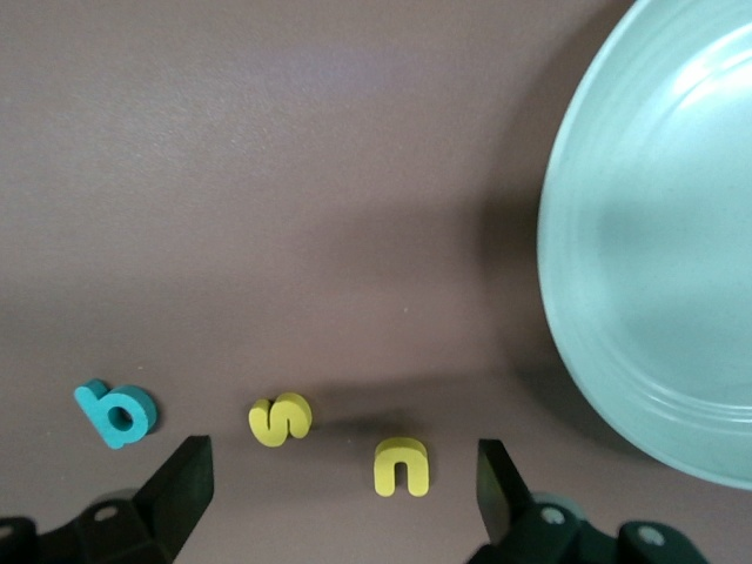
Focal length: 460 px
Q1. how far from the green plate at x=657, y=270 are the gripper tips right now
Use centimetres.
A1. 13.3 centimetres

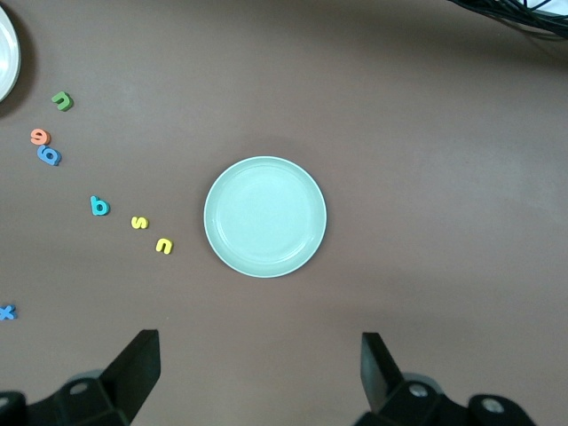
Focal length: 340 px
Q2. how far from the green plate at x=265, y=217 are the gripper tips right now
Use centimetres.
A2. 41.8 centimetres

